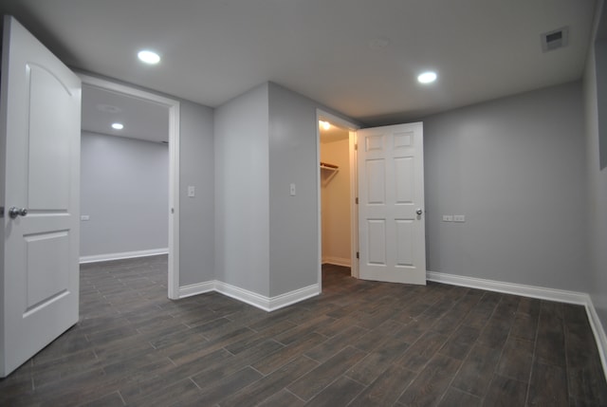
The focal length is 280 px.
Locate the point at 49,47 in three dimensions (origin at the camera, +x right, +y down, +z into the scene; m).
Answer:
(-2.03, -1.25, 2.23)

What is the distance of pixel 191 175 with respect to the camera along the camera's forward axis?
326 centimetres

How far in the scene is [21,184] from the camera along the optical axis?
1.77 metres

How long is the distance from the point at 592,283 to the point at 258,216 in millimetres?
3187

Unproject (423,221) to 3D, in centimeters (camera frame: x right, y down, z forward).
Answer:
(155, 23, 361)

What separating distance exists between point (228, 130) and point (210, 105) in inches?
18.0

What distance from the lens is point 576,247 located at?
2.89 m

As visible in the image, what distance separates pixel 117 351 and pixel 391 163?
3510 mm

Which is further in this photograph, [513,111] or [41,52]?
[513,111]

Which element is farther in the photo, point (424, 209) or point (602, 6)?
point (424, 209)

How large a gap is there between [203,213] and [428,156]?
309cm

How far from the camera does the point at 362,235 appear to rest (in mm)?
3959

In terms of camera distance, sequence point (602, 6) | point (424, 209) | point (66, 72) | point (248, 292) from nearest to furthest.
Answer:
point (602, 6) < point (66, 72) < point (248, 292) < point (424, 209)

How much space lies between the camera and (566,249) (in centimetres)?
293

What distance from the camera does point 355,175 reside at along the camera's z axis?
4098mm

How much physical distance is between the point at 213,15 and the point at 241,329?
235cm

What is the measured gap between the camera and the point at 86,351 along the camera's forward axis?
196 centimetres

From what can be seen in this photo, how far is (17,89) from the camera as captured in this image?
1740 mm

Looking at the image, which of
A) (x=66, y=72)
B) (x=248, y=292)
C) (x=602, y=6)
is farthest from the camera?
(x=248, y=292)

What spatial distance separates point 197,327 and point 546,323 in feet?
9.74

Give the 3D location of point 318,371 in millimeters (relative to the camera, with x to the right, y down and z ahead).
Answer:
(89, 1021, 1693)

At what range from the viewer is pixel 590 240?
2695 mm

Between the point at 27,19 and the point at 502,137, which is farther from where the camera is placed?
the point at 502,137
